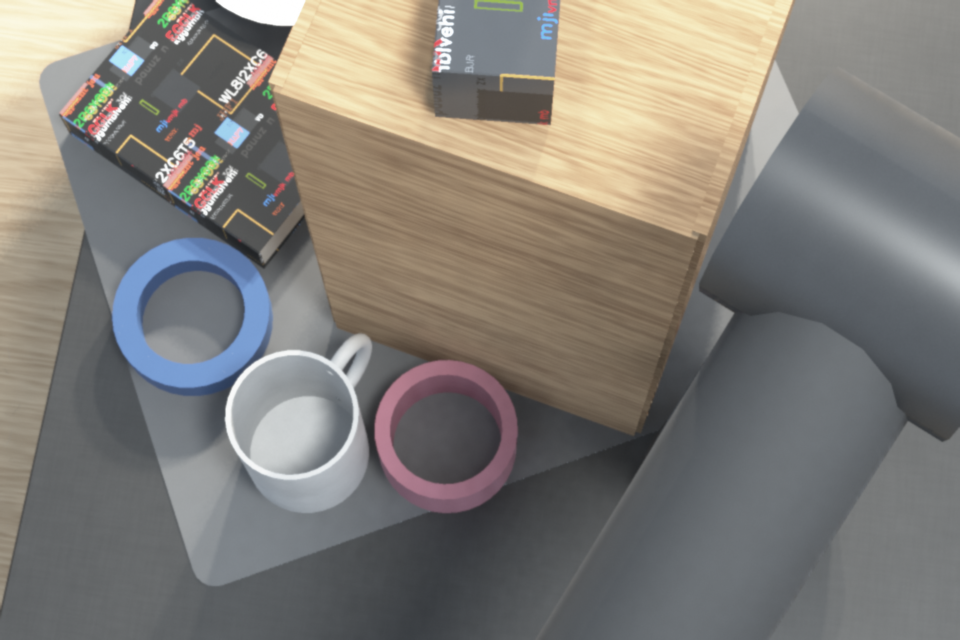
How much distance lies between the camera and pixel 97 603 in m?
1.29

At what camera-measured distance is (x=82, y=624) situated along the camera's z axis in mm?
1284

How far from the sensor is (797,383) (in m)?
0.72

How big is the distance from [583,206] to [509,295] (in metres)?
0.19

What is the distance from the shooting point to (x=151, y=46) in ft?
4.49

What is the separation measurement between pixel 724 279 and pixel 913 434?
0.63 meters

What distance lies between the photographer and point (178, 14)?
1375 mm

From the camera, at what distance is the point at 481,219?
100.9 centimetres

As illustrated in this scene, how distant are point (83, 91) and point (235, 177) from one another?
0.13 m

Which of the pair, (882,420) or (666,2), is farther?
(666,2)

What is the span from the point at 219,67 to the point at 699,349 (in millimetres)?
400

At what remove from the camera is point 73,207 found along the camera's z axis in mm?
2163

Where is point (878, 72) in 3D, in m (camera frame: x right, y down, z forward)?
(0.296, -0.184, 1.399)

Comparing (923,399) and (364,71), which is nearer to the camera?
(923,399)

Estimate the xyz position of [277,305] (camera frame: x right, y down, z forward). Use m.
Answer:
(-0.145, -0.010, 1.348)

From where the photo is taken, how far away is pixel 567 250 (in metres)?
1.00

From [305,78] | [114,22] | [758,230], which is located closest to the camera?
[758,230]

